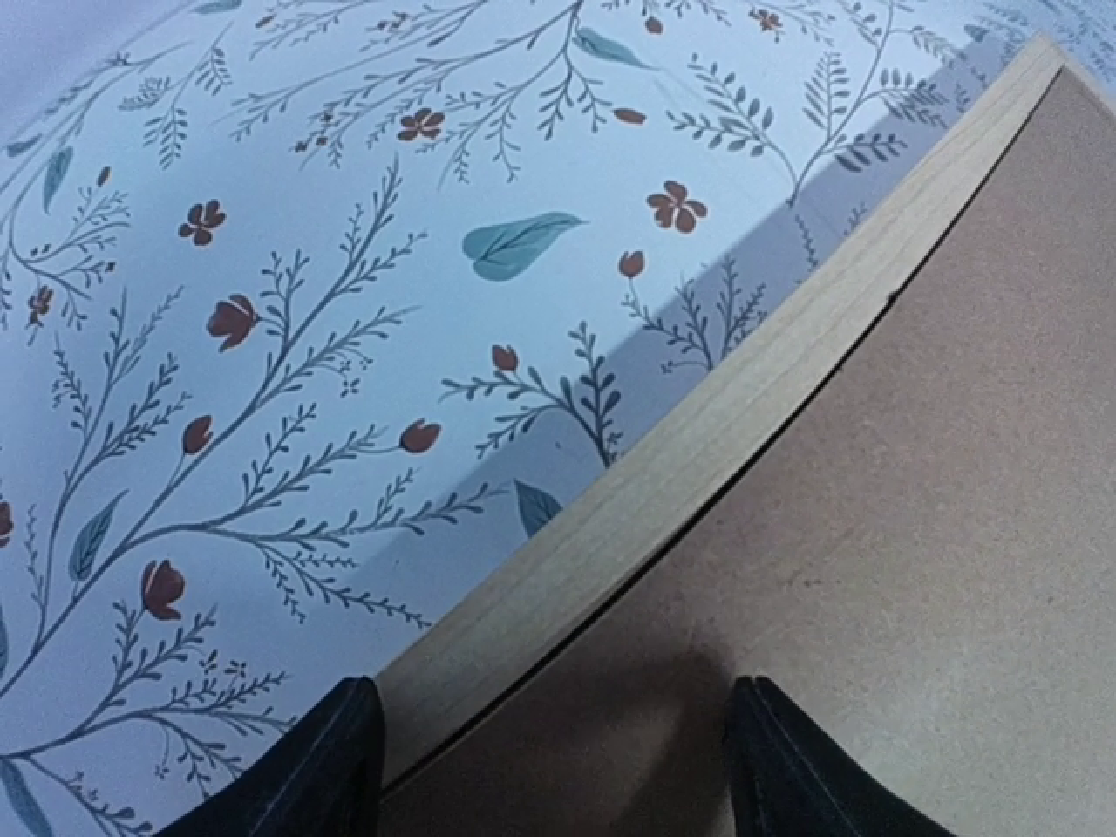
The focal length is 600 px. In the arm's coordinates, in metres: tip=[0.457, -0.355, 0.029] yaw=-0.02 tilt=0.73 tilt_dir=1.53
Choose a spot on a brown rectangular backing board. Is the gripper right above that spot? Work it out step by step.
Brown rectangular backing board: at (909, 562)
Where the gripper would land: (554, 705)
Error right in the picture: about 0.073 m
Error up in the picture: about 0.022 m
Picture right, in the arm's axes = (cos(yaw), sin(yaw)) = (cos(-0.02), sin(-0.02)) = (1.000, -0.020)
Picture up, in the arm's axes = (-sin(yaw), cos(yaw)) = (0.020, 1.000)
Move = error right * picture right + error up * picture up = 0.073 * (1.000, -0.020) + 0.022 * (0.020, 1.000) = (0.073, 0.021) m
Goal = tip + move = (0.457, -0.355) + (0.073, 0.021) = (0.530, -0.334) m
Length of the move = sqrt(0.073^2 + 0.021^2) = 0.076 m
Lined up (within 0.02 m)? 0.076 >= 0.02, so no
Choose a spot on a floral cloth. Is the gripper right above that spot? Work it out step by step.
Floral cloth: at (361, 271)
Where the gripper would land: (554, 705)
Error right in the picture: about -0.051 m
Error up in the picture: about 0.101 m
Picture right, in the arm's axes = (cos(yaw), sin(yaw)) = (cos(-0.02), sin(-0.02)) = (1.000, -0.020)
Picture up, in the arm's axes = (-sin(yaw), cos(yaw)) = (0.020, 1.000)
Move = error right * picture right + error up * picture up = -0.051 * (1.000, -0.020) + 0.101 * (0.020, 1.000) = (-0.049, 0.102) m
Goal = tip + move = (0.457, -0.355) + (-0.049, 0.102) = (0.408, -0.253) m
Length of the move = sqrt((-0.049)^2 + 0.102^2) = 0.113 m
Lined up (within 0.02 m)? 0.113 >= 0.02, so no
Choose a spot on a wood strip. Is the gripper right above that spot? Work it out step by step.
Wood strip: at (532, 602)
Where the gripper would land: (554, 705)
Error right in the picture: about -0.004 m
Error up in the picture: about 0.019 m
Picture right, in the arm's axes = (cos(yaw), sin(yaw)) = (cos(-0.02), sin(-0.02)) = (1.000, -0.020)
Picture up, in the arm's axes = (-sin(yaw), cos(yaw)) = (0.020, 1.000)
Move = error right * picture right + error up * picture up = -0.004 * (1.000, -0.020) + 0.019 * (0.020, 1.000) = (-0.004, 0.019) m
Goal = tip + move = (0.457, -0.355) + (-0.004, 0.019) = (0.453, -0.336) m
Length of the move = sqrt((-0.004)^2 + 0.019^2) = 0.019 m
Lined up (within 0.02 m)? 0.019 < 0.02, so yes
